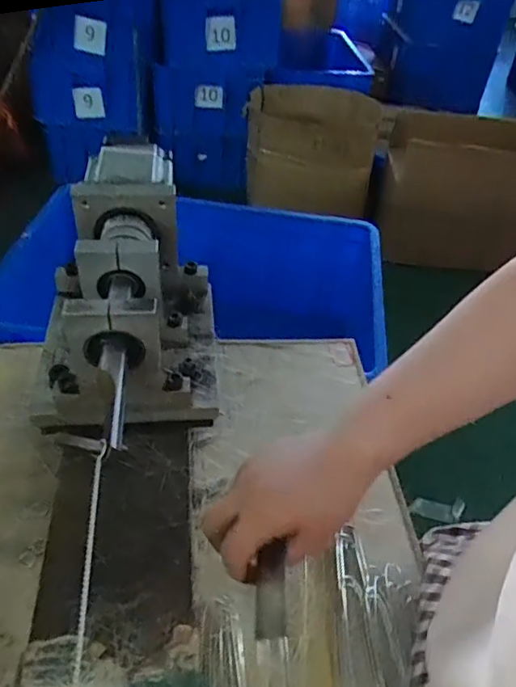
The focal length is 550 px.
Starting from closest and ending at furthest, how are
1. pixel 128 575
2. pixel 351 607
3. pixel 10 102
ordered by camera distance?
pixel 128 575 < pixel 351 607 < pixel 10 102

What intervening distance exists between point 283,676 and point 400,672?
0.270 feet

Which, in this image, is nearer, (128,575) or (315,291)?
(128,575)

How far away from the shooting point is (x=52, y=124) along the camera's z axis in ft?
5.646

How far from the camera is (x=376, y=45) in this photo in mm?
1428

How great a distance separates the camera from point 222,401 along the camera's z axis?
53.5 cm

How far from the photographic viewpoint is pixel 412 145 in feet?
4.969

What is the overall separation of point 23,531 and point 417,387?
0.314 metres

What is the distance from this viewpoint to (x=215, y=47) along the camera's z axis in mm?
1388

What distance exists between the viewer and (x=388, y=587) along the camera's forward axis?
0.417 metres

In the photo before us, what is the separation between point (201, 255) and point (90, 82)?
875 millimetres

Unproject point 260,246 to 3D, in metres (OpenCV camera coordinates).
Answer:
(0.005, -0.183, 1.037)

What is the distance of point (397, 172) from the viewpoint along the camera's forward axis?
1720 mm

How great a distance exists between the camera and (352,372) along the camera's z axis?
578 mm

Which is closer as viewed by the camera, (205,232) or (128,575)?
(128,575)

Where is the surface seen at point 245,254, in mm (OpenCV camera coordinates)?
(-24, -170, 1053)

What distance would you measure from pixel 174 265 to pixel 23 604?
0.295 metres

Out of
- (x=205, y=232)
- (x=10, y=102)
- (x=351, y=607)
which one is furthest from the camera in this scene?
(x=10, y=102)

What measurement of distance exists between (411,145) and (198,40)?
2.049ft

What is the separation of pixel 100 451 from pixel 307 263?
77.6 centimetres

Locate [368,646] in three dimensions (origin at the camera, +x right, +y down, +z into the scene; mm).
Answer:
(79, 215, 390)

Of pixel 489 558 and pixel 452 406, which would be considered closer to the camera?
pixel 489 558

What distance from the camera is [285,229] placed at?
99.7 centimetres
